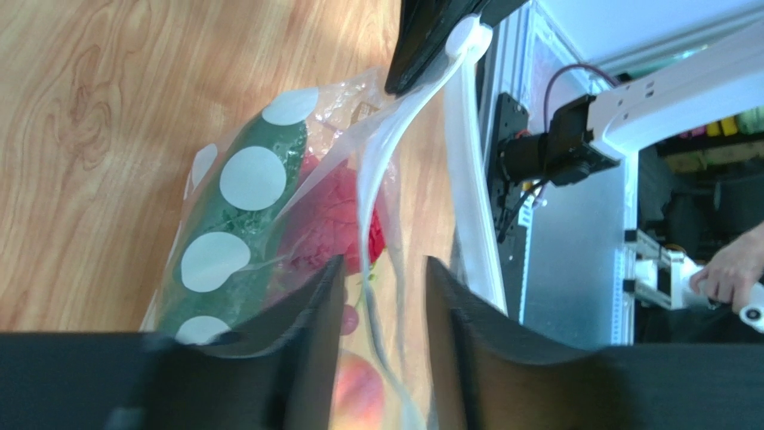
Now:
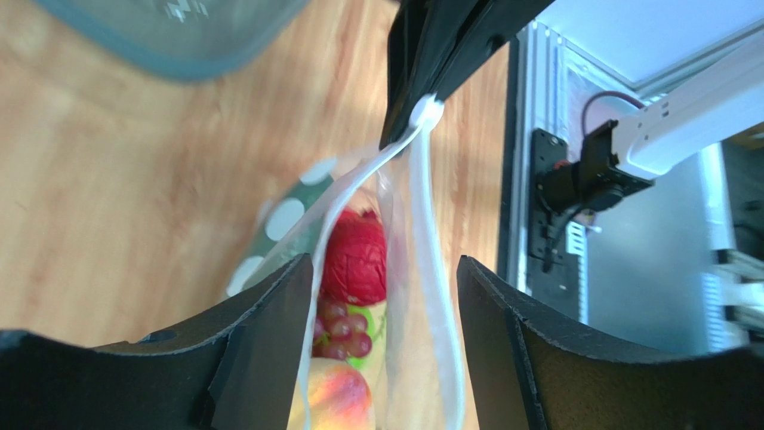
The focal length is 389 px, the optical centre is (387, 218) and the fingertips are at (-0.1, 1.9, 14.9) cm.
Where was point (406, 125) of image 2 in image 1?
[434, 57]
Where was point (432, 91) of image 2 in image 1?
[476, 12]
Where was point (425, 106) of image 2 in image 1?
[471, 30]
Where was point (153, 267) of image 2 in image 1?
[42, 208]
